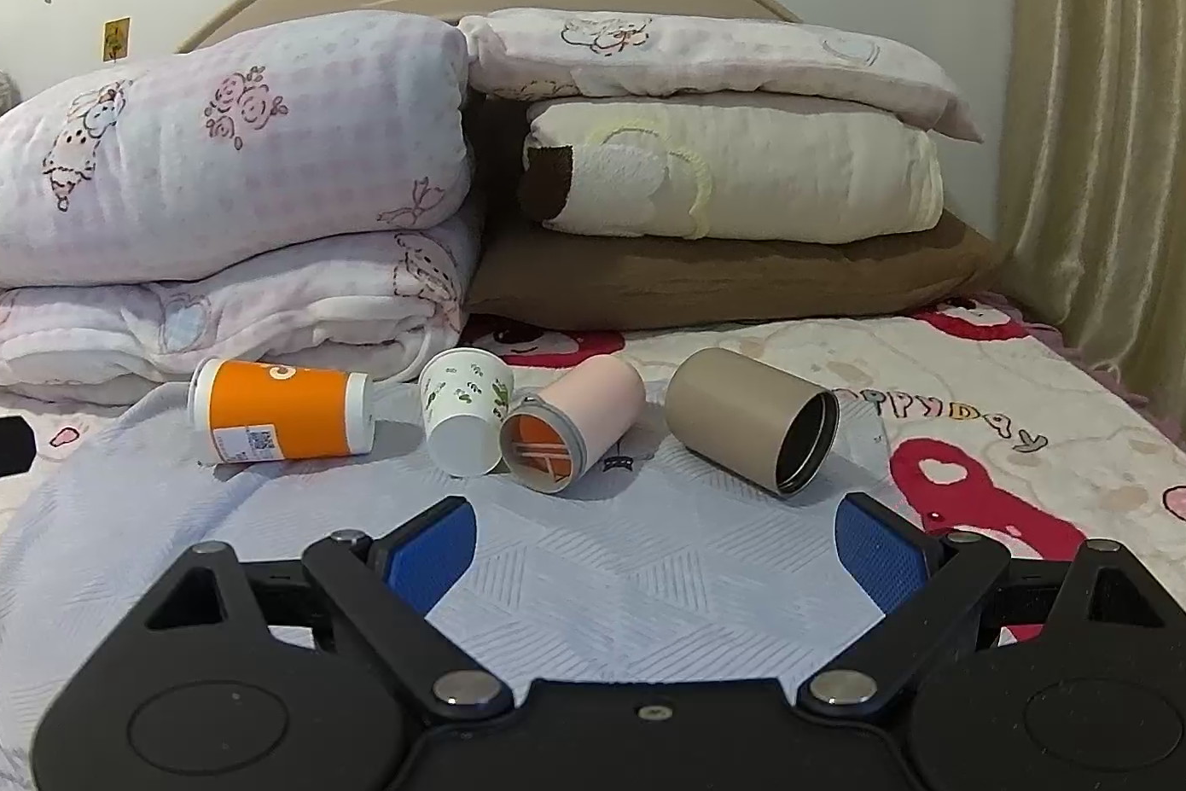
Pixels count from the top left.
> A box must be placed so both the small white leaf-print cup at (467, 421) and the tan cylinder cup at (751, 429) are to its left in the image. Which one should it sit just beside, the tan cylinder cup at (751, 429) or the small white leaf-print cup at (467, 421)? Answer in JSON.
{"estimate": "the tan cylinder cup"}
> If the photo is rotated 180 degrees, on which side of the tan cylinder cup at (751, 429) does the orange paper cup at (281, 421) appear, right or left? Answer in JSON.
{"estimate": "right"}
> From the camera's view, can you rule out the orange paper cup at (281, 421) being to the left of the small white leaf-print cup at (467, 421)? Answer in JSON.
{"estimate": "no"}
